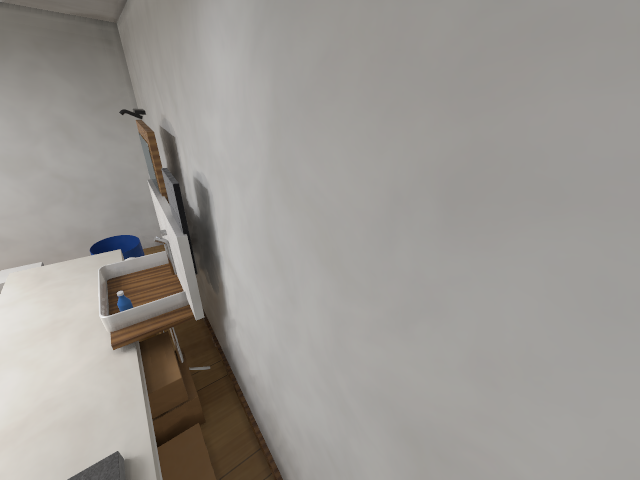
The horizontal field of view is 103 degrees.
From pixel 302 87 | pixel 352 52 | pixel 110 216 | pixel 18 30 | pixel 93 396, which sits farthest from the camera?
pixel 110 216

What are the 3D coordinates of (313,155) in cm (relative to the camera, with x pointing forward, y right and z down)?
(51.8, -1.3, -17.3)

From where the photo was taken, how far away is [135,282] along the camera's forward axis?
1915 millimetres

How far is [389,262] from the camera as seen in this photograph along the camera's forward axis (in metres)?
0.425

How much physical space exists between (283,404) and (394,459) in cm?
72.9

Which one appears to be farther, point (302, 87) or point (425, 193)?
point (302, 87)

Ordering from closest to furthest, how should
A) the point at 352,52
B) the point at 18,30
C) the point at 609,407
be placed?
the point at 609,407 → the point at 352,52 → the point at 18,30

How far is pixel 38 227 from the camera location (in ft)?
9.513

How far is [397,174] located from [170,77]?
1511 millimetres

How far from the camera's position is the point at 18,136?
251.9 cm

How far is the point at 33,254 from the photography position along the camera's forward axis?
297.6 cm

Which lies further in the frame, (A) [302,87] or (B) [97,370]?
(B) [97,370]

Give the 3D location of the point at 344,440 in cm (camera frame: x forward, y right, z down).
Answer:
(73.4, 7.1, 58.0)

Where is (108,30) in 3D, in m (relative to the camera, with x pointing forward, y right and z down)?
(2.566, -2.139, -2.119)

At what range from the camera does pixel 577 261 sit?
0.778 feet

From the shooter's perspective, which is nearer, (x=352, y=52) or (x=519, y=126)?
(x=519, y=126)

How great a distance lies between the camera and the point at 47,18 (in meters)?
2.317

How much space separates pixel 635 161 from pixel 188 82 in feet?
4.446

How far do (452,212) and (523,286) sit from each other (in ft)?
0.362

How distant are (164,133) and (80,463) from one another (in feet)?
6.376

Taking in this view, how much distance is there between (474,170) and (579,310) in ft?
0.559

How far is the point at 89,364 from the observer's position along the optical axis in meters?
1.430

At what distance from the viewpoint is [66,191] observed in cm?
290.8
